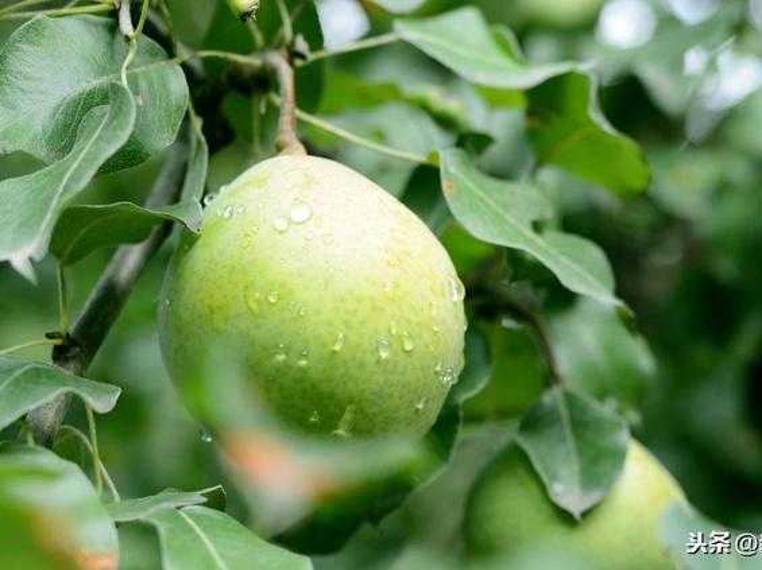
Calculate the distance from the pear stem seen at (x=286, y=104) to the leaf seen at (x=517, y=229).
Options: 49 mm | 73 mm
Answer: 73 mm
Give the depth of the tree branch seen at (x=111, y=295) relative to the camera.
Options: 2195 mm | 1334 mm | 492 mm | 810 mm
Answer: 492 mm
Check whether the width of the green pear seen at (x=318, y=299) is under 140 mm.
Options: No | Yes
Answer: Yes
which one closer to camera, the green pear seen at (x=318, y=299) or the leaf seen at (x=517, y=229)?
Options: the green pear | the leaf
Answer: the green pear
